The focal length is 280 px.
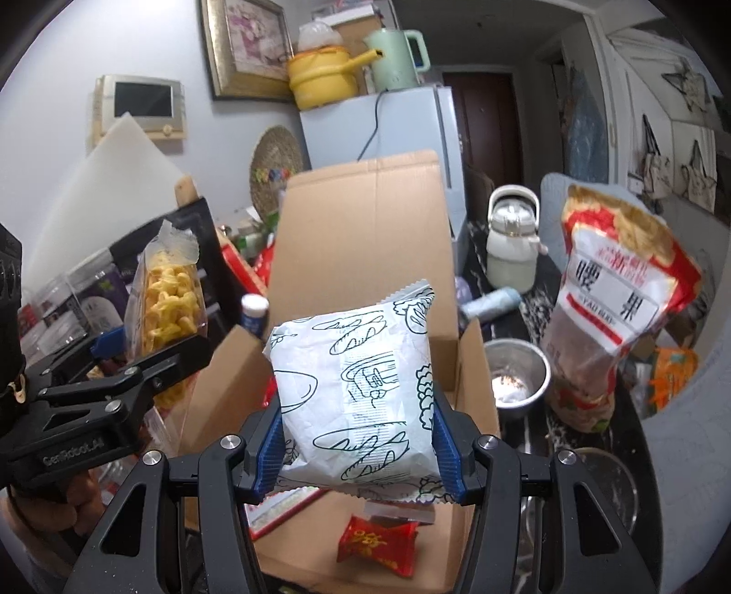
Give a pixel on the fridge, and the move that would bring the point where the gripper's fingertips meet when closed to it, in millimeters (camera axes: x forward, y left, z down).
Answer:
(379, 137), offset (637, -62, -588)

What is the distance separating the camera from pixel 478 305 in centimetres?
40.7

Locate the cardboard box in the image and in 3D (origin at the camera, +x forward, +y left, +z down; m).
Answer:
[366,238], at (0.328, -0.007, -0.088)

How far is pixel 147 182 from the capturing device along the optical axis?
366 mm

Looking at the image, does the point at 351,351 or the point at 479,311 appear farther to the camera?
the point at 479,311

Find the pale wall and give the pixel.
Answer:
[60,69]

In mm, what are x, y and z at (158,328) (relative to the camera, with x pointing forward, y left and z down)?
(113, 99, 8)

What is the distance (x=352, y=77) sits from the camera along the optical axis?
0.688 metres

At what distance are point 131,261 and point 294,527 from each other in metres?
0.365

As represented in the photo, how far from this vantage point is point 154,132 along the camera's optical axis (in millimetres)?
351

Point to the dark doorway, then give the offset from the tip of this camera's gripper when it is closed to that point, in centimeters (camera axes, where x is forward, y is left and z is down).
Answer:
[484,119], offset (249.2, -154.1, -241.5)

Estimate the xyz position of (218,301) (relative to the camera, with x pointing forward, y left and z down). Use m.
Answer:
(0.334, 0.184, -0.014)

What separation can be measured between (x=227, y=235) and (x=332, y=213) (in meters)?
0.363

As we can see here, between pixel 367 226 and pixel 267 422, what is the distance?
0.286 metres

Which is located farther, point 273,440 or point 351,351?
point 351,351

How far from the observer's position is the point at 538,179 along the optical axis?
2.531 metres

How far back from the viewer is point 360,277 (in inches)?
12.53

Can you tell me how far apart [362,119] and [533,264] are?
682 millimetres

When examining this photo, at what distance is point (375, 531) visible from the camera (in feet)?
0.582

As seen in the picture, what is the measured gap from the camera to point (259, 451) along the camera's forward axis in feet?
0.234

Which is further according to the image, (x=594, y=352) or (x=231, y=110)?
(x=231, y=110)

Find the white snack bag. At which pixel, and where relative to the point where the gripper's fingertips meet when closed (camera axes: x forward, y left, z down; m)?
[357,393], offset (-0.036, 0.002, -0.009)
